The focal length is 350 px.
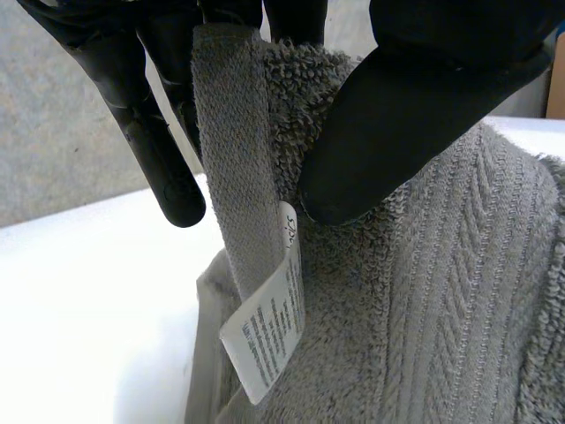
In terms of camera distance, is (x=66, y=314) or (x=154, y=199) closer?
(x=66, y=314)

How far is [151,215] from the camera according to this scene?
20.91 inches

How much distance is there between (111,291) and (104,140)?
34.7 cm

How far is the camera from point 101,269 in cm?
42.7

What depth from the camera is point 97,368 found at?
0.32m

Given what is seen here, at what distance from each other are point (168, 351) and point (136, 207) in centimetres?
32.3

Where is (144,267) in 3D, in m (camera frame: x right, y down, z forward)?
(-0.170, 0.064, 0.422)

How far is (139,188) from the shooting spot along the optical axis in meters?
0.68

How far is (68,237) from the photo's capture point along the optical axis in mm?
512

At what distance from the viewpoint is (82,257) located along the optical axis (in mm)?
449

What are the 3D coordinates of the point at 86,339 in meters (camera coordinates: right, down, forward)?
(-0.197, 0.125, 0.344)

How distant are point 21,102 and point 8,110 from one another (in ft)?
0.08

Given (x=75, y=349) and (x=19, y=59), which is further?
(x=19, y=59)

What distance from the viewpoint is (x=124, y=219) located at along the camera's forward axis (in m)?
0.54

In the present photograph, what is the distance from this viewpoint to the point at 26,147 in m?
0.58

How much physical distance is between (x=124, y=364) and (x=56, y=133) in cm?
46.1

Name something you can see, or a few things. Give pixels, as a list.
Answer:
- towel (442,291)
- white label (269,327)
